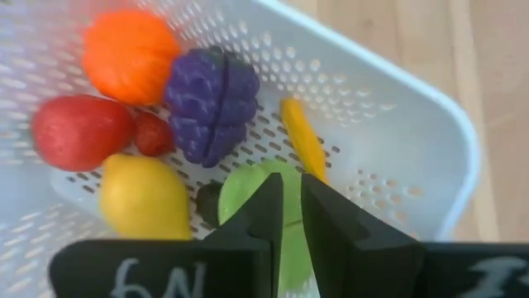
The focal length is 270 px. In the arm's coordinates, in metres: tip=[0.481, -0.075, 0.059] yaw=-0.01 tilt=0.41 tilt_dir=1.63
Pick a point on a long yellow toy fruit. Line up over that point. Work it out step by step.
Long yellow toy fruit: at (303, 139)
Going straight down, the gripper lands at: (285, 185)
Offset right in the picture ~ 0.012 m
Offset up in the picture ~ 0.026 m
Picture right, in the arm's axes = (cos(yaw), sin(yaw)) = (cos(-0.01), sin(-0.01)) = (1.000, -0.010)
Picture up, in the arm's axes = (-sin(yaw), cos(yaw)) = (0.010, 1.000)
Move = offset right * picture right + offset up * picture up = 0.012 * (1.000, -0.010) + 0.026 * (0.010, 1.000) = (0.012, 0.026) m
Goal = tip + move = (0.481, -0.075) + (0.012, 0.026) = (0.493, -0.049) m
Length of the move = sqrt(0.012**2 + 0.026**2) = 0.029 m
Already lined up (within 0.02 m)? 0.029 >= 0.02, so no
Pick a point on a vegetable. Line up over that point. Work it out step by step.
Vegetable: at (81, 123)
Going straight down, the gripper lands at: (285, 185)
Offset right in the picture ~ -0.104 m
Offset up in the picture ~ 0.032 m
Picture right, in the arm's axes = (cos(yaw), sin(yaw)) = (cos(-0.01), sin(-0.01)) = (1.000, -0.010)
Picture up, in the arm's axes = (-sin(yaw), cos(yaw)) = (0.010, 1.000)
Move = offset right * picture right + offset up * picture up = -0.104 * (1.000, -0.010) + 0.032 * (0.010, 1.000) = (-0.104, 0.033) m
Goal = tip + move = (0.481, -0.075) + (-0.104, 0.033) = (0.377, -0.042) m
Length of the move = sqrt((-0.104)**2 + 0.033**2) = 0.109 m
Already lined up (within 0.02 m)? 0.109 >= 0.02, so no
